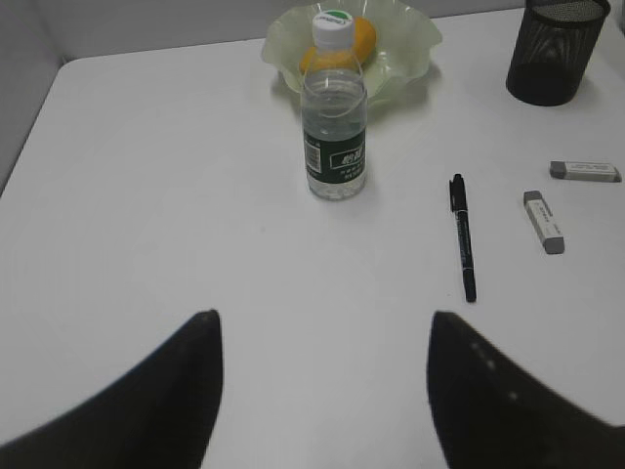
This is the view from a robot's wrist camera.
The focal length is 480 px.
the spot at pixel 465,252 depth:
417 millimetres
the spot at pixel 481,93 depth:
575 millimetres
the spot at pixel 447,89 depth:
584 millimetres
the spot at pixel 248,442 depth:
333 millimetres
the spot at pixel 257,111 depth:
580 millimetres
